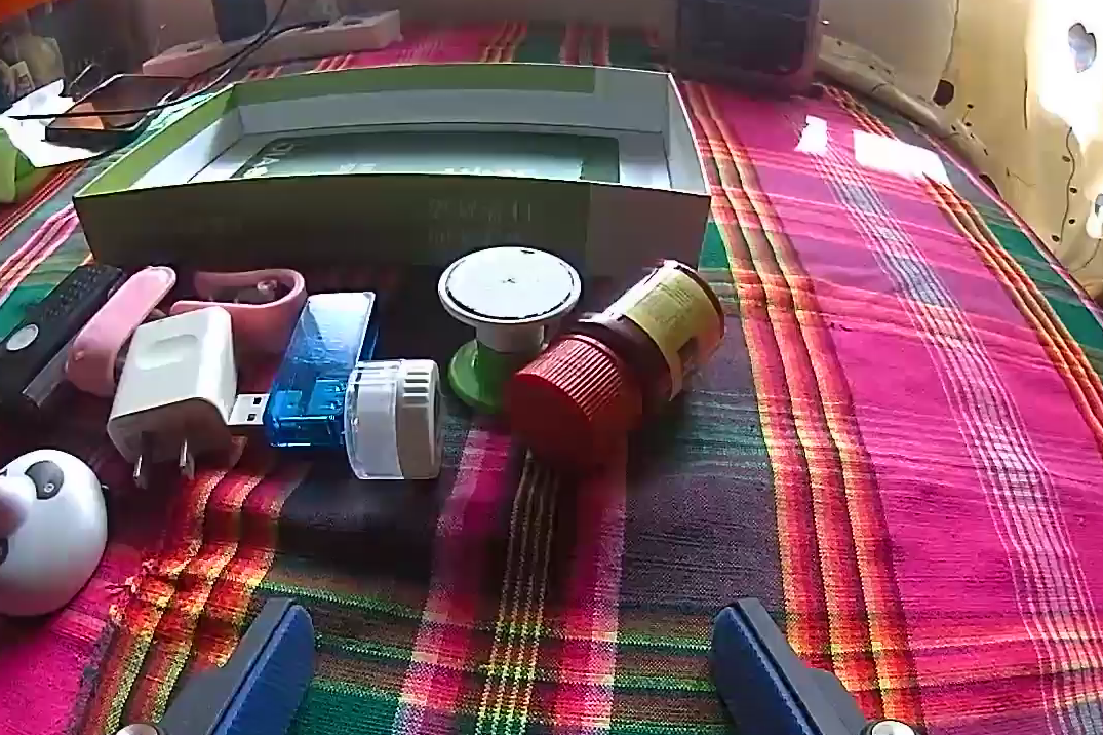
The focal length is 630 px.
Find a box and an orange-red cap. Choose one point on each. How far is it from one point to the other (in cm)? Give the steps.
Box: at (537, 133), depth ≈ 29.1 cm
Orange-red cap: at (576, 402), depth ≈ 12.9 cm
Offset across the image ≈ 14.8 cm
Depth offset = 29.1 − 12.9 = 16.2 cm
Total distance = √(offset across the image² + depth offset²) = √(14.8² + 16.2²) = 21.9 cm
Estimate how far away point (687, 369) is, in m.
0.147
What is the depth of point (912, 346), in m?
0.182
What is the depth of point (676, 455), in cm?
15.3
